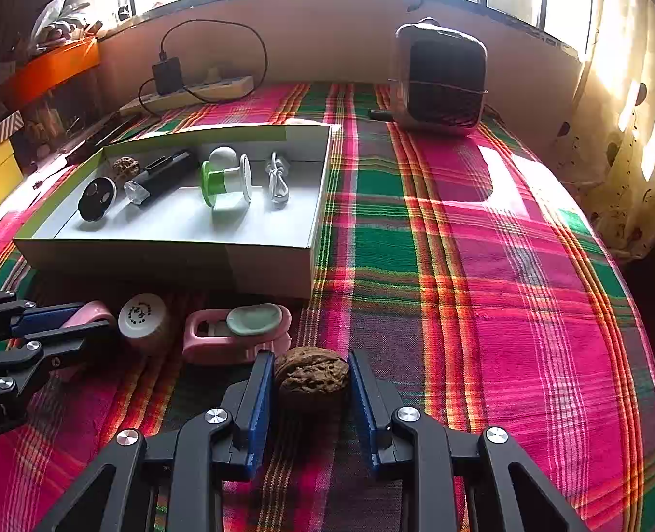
Please report the distance between the lens and the plaid bench at (x=479, y=274). I need it in m. Number only.
0.166
Could you estimate how far the round cap at (x=142, y=317) is from the camera (m)? Number only.
0.118
Depth estimate for the walnut at (x=312, y=379), please. I need it in m. Number only.
0.101
Work out how far the walnut at (x=312, y=379) is from the round cap at (x=142, y=317). I need it in m. Number only.
0.085
Please compare the surface at (x=175, y=263) and the surface at (x=342, y=252) and say which is nearer to the camera.
surface at (x=175, y=263)
Compare the surface at (x=383, y=131) with the surface at (x=280, y=220): which one is closer to the camera?
surface at (x=280, y=220)
Estimate the camera's range to the surface at (x=423, y=126). I need it in m. Number only.
0.307
camera distance: the surface at (x=223, y=200) less than the surface at (x=375, y=79)? Reply YES or NO.
YES.
